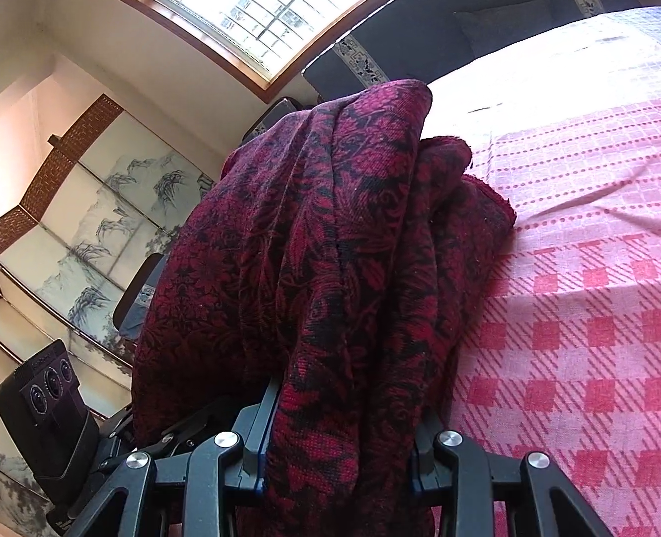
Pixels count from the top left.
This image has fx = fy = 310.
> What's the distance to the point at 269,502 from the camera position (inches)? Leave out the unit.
2.8
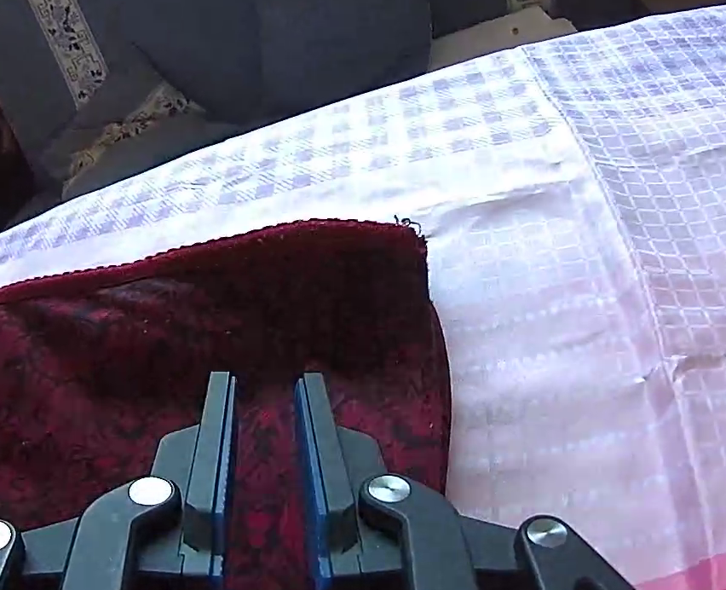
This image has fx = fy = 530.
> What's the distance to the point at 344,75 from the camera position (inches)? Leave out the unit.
38.3
